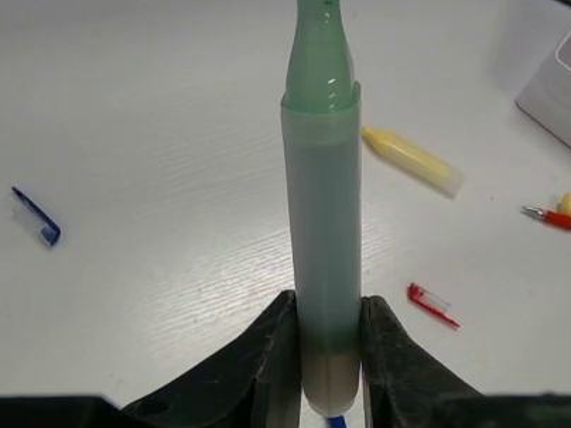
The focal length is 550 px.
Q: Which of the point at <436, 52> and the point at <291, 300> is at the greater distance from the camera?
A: point at <436, 52>
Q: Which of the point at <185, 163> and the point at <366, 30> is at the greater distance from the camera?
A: point at <366, 30>
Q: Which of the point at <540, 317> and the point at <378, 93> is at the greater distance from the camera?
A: point at <378, 93>
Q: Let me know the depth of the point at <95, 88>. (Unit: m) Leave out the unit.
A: 0.451
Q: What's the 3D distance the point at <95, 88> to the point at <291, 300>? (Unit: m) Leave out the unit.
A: 0.373
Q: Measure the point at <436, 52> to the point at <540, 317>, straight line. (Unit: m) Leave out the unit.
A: 0.282
